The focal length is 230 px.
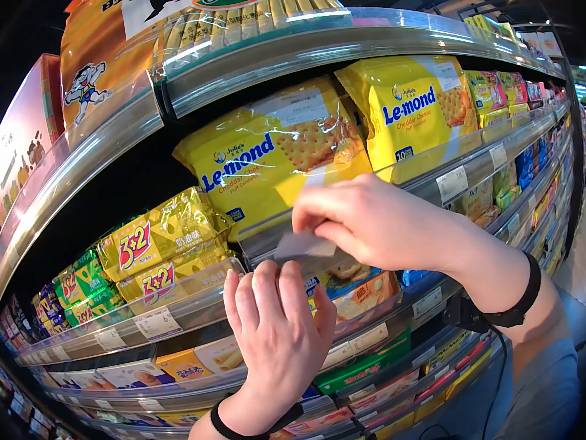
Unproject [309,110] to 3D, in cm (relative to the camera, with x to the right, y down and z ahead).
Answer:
(2.0, -13.3, 25.2)

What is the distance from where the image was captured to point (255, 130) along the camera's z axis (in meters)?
0.252

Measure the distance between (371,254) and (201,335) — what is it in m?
0.283

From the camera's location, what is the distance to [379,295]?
1.009 feet

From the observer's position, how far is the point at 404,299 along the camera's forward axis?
316mm

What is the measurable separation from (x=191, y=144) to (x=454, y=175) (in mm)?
352

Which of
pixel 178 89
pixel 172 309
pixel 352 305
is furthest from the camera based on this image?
pixel 352 305

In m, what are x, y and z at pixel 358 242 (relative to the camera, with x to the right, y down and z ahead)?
(0.047, 0.016, 0.159)

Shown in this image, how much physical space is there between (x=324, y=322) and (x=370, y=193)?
0.416 feet

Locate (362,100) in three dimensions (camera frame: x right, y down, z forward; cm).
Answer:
(8.1, -14.1, 22.9)

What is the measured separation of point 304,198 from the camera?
0.163 m

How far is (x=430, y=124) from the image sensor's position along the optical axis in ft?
0.763

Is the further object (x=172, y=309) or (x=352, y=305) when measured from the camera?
(x=352, y=305)

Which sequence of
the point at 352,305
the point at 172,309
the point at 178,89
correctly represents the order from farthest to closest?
the point at 352,305, the point at 172,309, the point at 178,89

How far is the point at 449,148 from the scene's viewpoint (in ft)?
0.820

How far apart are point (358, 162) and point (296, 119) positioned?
0.091 m

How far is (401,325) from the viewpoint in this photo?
1.160ft

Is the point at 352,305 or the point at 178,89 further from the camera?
the point at 352,305

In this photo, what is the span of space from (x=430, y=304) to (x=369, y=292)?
137 millimetres

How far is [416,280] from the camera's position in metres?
0.314

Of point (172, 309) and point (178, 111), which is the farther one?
point (172, 309)

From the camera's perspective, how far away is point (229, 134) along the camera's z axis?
0.251 metres

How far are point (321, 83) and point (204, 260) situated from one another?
252 millimetres
